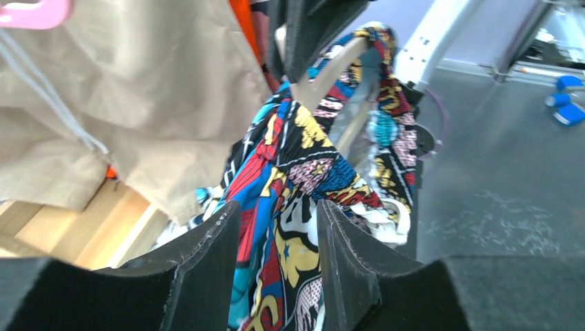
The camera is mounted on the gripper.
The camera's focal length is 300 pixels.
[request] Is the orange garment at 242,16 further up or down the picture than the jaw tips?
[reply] In the picture, the orange garment at 242,16 appears further up.
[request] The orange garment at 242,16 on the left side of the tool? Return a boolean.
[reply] True
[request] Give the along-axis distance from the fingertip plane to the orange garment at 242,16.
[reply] Around 32.2 centimeters to go.
